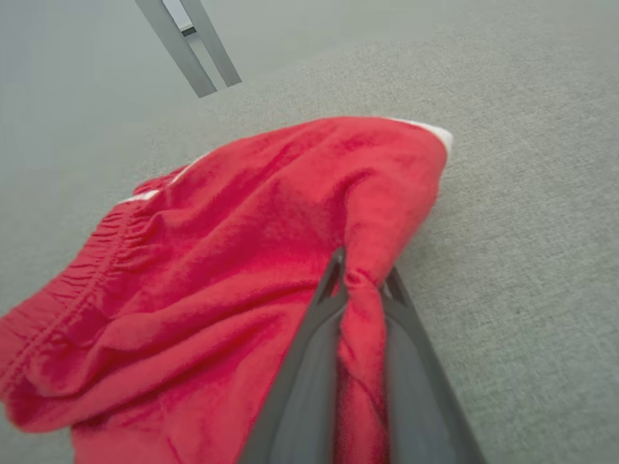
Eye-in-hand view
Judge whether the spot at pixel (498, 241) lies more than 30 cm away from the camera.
No
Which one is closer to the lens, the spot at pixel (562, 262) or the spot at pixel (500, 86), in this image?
spot at pixel (562, 262)
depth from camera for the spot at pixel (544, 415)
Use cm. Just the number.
8.7
